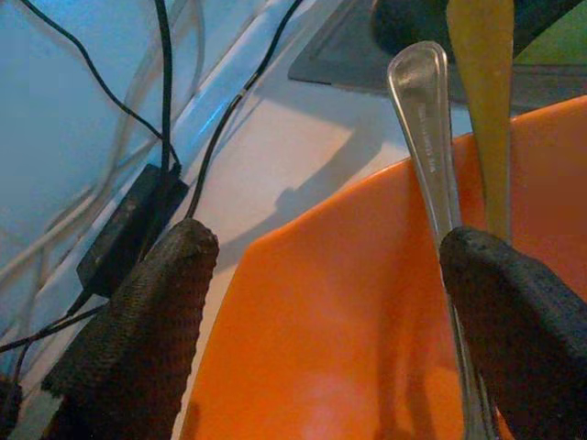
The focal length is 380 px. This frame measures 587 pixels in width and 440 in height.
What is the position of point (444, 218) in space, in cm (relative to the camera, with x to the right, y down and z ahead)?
(4.3, -0.1, 11.0)

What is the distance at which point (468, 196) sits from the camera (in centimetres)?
11.4

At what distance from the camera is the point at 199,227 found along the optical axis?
3.84 inches

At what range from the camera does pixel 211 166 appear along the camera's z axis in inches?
15.06

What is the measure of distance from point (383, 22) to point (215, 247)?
308 millimetres

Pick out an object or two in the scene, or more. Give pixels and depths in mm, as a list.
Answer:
- gold-coloured utensil [482,82]: 110 mm
- steel spoon [432,165]: 113 mm

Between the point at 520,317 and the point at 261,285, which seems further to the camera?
the point at 261,285

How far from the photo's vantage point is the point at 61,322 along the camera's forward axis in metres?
0.389

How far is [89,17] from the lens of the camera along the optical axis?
321 mm

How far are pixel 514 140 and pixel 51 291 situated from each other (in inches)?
17.55

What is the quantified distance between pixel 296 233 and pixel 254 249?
0.020 meters

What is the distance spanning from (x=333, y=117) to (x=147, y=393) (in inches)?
10.28

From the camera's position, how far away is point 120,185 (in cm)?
39.8

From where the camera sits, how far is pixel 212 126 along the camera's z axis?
1.334 ft

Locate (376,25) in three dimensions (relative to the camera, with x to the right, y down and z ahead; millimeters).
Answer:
(70, -176, 330)

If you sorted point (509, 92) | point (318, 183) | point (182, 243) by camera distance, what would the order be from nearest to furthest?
point (182, 243)
point (509, 92)
point (318, 183)

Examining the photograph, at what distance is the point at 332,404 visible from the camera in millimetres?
157

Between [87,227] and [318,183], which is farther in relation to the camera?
[87,227]
